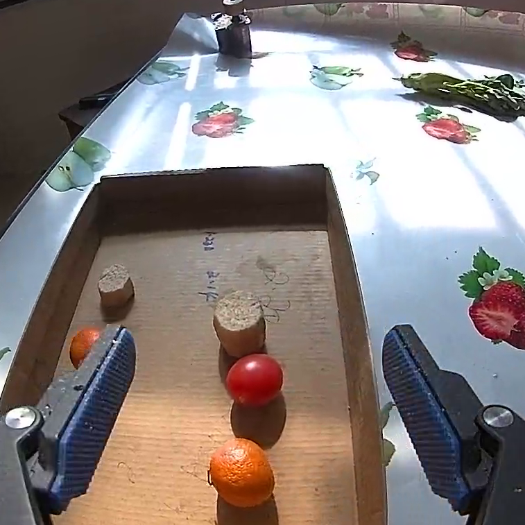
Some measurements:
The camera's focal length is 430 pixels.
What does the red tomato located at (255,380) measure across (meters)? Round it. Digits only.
0.03
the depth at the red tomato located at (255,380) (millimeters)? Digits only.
213
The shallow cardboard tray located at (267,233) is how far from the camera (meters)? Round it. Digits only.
0.34
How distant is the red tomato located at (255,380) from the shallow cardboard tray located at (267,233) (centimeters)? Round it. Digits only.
14
